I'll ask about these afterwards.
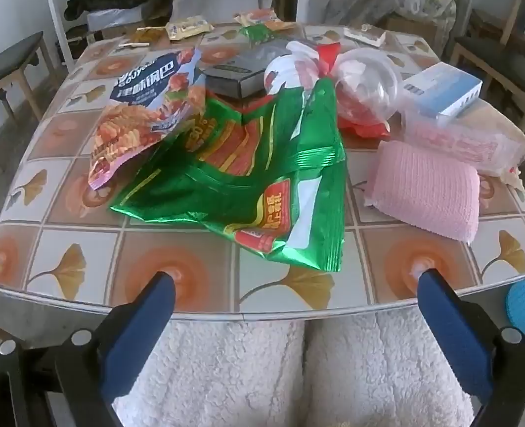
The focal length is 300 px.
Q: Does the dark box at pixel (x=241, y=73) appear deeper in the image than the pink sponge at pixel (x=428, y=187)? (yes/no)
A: yes
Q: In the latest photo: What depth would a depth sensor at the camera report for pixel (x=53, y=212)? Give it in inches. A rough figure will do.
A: 10 inches
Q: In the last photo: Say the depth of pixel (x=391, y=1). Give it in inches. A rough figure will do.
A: 43 inches
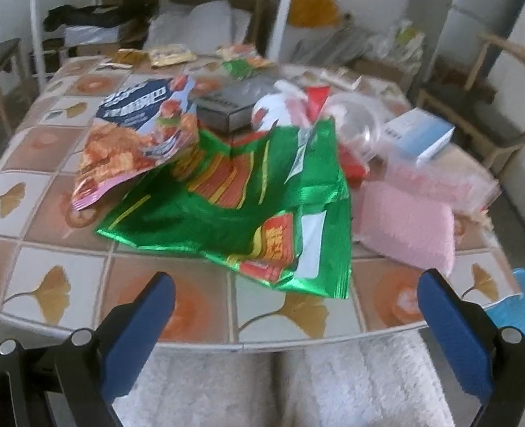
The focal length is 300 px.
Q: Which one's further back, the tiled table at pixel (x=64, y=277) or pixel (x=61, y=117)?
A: pixel (x=61, y=117)
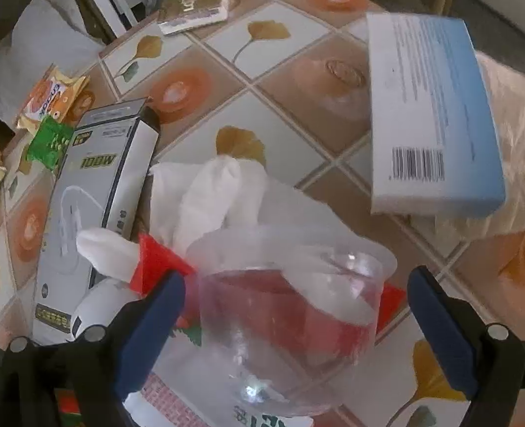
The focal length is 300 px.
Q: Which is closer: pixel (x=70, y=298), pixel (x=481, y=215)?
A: pixel (x=481, y=215)
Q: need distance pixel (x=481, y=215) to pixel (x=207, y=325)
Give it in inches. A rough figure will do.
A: 6 inches
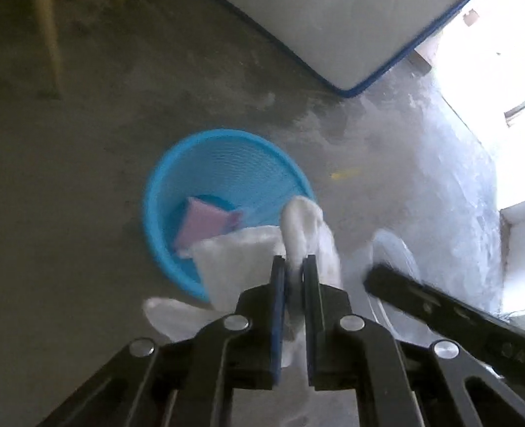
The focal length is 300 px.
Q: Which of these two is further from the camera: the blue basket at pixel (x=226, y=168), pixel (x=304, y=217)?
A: the blue basket at pixel (x=226, y=168)
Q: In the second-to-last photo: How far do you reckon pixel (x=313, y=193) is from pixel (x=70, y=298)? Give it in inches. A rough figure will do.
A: 7 inches
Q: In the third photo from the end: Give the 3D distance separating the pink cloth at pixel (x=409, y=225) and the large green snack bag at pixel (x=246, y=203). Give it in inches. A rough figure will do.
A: 6 inches
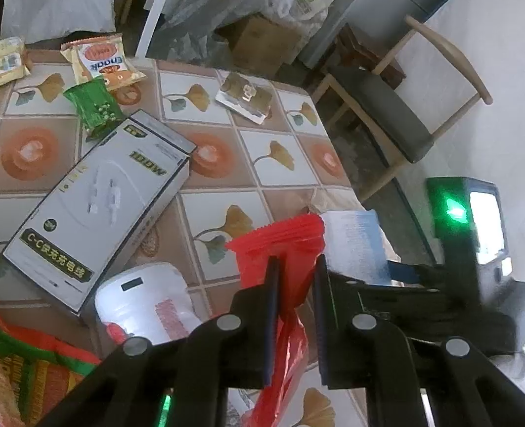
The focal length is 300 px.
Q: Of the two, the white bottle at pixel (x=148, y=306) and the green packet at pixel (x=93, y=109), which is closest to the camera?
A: the white bottle
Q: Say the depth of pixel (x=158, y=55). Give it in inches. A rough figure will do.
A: 39 inches
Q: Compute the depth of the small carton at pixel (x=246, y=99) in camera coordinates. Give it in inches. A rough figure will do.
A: 15 inches
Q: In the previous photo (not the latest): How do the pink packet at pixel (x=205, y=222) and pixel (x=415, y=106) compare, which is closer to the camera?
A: the pink packet at pixel (x=205, y=222)
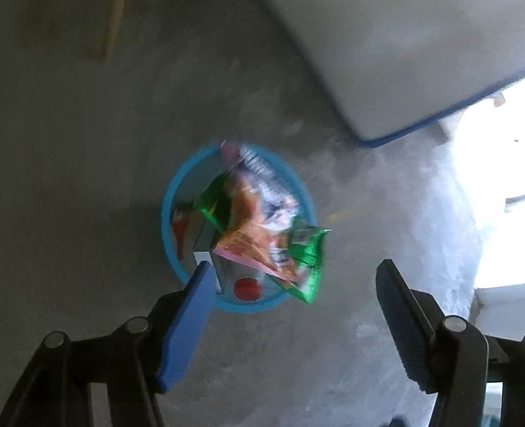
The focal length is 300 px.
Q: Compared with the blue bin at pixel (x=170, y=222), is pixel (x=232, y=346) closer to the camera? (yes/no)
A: no
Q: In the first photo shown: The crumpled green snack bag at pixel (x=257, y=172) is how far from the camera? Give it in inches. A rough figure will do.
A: 10 inches
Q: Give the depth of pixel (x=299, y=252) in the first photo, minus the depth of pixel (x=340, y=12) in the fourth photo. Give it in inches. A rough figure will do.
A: -19 inches
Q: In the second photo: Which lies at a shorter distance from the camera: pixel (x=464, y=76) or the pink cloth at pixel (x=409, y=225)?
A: the pink cloth at pixel (x=409, y=225)
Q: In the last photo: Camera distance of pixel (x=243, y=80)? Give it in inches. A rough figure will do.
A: 29 inches
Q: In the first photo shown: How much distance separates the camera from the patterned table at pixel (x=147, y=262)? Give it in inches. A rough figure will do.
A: 9 inches
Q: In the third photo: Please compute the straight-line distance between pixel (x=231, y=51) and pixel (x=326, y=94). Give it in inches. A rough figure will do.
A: 4 inches
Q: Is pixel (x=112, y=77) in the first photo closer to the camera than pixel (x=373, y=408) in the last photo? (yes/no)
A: yes
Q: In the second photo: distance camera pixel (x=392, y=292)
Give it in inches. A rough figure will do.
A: 9 inches
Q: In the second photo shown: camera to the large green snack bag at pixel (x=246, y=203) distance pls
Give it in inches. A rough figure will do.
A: 11 inches
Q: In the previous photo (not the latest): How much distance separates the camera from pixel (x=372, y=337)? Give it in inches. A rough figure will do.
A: 3 inches
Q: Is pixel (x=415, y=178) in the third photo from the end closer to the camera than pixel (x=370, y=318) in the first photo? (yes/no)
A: no
